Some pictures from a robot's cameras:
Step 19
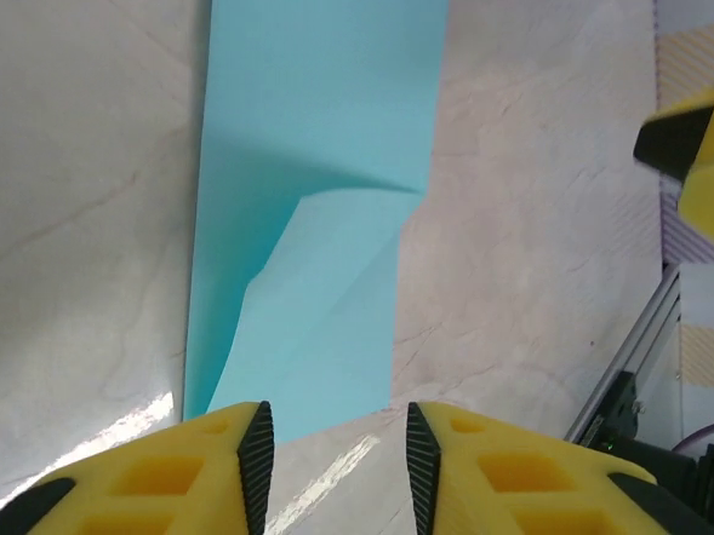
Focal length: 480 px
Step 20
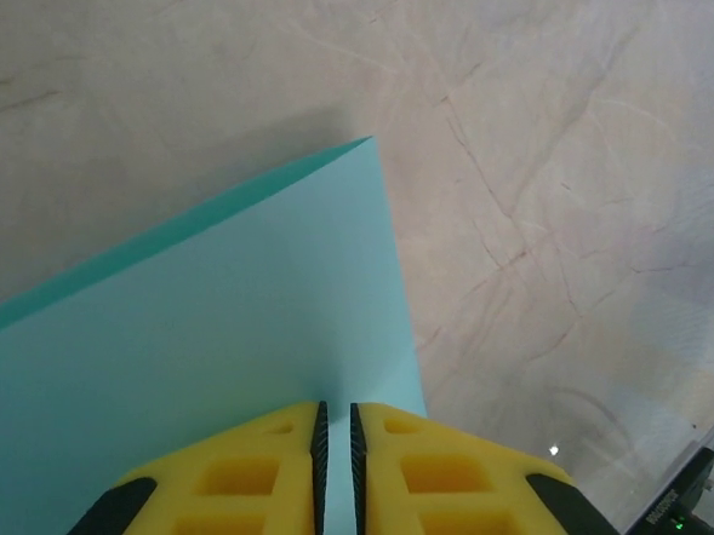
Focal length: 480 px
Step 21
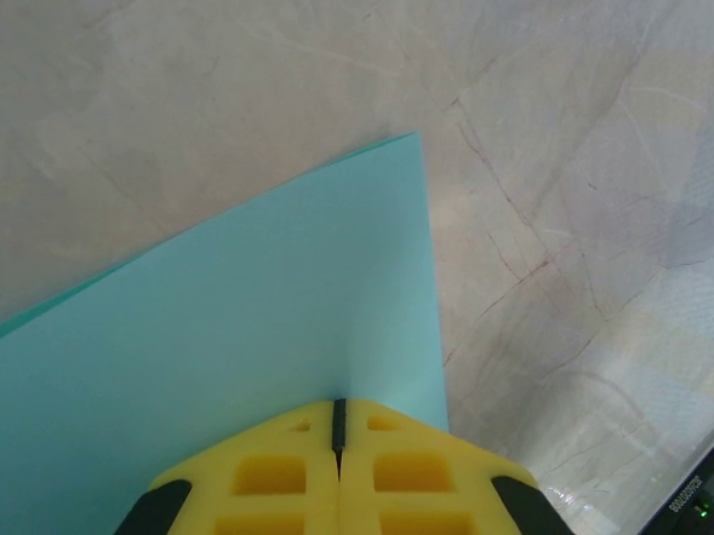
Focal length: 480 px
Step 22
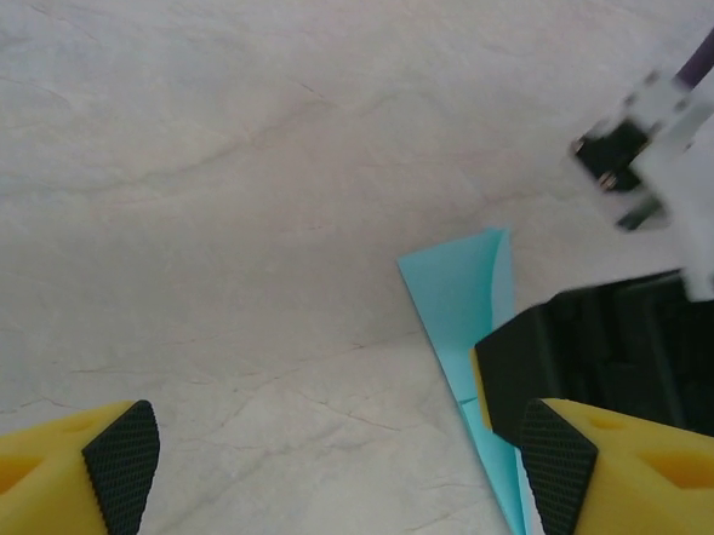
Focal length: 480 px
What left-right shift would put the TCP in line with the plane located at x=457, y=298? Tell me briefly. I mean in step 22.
8.0 centimeters right or so.
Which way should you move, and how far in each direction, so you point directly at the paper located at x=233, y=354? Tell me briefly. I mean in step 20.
Needs 1.7 centimeters left and 2.5 centimeters up to point at the paper located at x=233, y=354.
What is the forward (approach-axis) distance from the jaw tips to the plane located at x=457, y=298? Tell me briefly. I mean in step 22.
That'd be 19.8 centimeters.
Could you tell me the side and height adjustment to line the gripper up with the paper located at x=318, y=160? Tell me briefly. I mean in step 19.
Go 0.6 centimeters left and 2.6 centimeters up.
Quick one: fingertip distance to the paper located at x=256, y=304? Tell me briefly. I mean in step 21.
3.6 centimeters.
